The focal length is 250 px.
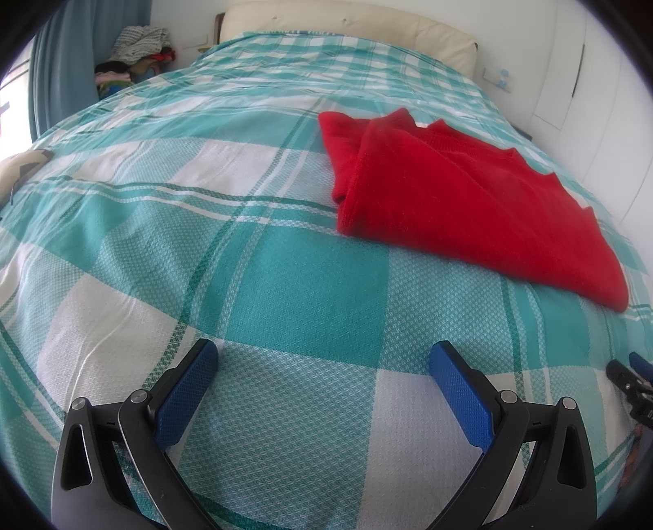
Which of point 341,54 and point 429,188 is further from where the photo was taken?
point 341,54

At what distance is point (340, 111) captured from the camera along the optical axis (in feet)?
0.934

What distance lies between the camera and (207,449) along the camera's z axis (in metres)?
0.072

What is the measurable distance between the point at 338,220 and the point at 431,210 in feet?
0.181

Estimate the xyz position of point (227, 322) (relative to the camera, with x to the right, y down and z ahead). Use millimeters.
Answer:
(-43, 23, 106)

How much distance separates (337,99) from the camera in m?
0.319

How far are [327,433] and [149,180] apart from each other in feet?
0.716

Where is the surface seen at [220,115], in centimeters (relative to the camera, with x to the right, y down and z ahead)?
(-12.3, -18.4, 24.0)

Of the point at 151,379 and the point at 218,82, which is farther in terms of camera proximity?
the point at 218,82

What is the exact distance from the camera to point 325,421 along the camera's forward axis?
3.31 inches

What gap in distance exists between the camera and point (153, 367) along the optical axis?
0.274 feet

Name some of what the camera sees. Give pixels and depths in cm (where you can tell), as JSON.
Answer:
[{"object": "checked teal-and-white bedspread", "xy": [285, 285], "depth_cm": 11.6}, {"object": "red sweater", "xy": [469, 212], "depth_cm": 13.6}, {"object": "blue curtain", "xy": [61, 69]}]

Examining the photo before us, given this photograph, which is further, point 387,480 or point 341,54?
point 341,54

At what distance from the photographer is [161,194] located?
152 millimetres

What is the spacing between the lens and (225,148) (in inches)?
7.79

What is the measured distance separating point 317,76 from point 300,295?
79.6cm

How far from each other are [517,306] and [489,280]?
25 millimetres

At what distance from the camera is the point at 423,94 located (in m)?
0.643
